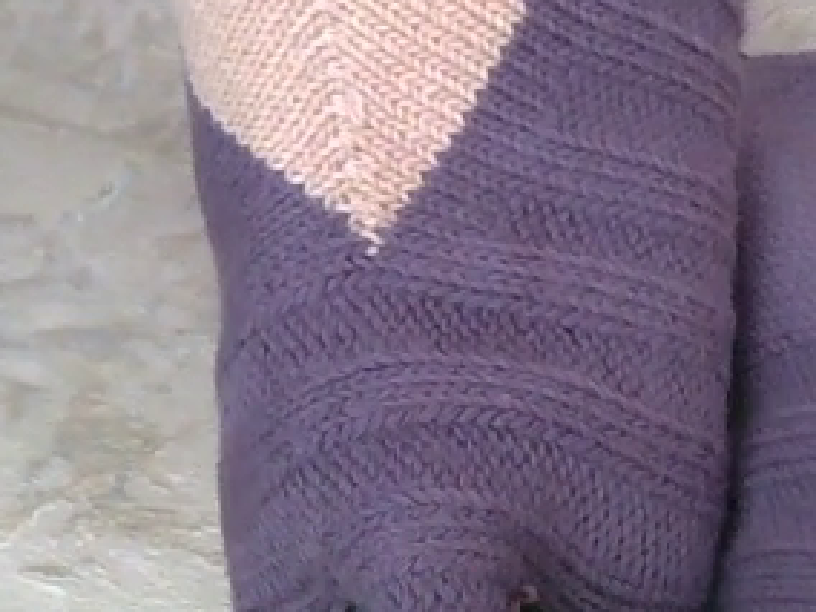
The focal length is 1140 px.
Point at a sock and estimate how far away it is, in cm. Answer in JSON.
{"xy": [466, 15], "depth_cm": 9.7}
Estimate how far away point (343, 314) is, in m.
0.095
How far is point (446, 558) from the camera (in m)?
0.083
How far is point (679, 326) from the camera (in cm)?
10.1
